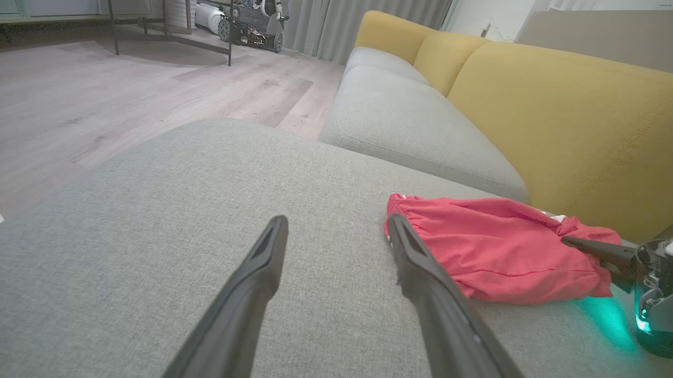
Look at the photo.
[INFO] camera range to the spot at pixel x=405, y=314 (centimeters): 20.8
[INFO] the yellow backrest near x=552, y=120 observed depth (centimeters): 69.4
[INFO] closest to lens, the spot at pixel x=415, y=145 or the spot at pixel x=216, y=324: spot at pixel x=216, y=324
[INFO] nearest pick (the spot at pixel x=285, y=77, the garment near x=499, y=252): garment near x=499, y=252
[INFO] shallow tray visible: 0.
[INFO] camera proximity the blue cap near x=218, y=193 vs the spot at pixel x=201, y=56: Not in view.
